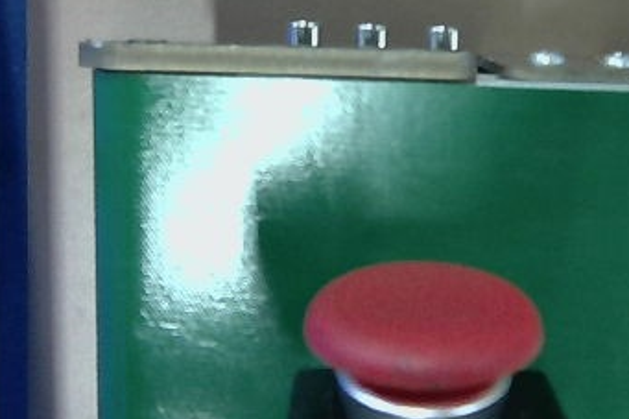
how far away is the red button at (428, 333) from the camera in this shot
Tell me briefly.
=> About 14.3 cm from the camera.
If you measured the red button at (428, 333) with a tape, what would you get along its longest side? Tell me briefly.
=> I'd say 4.0 cm.
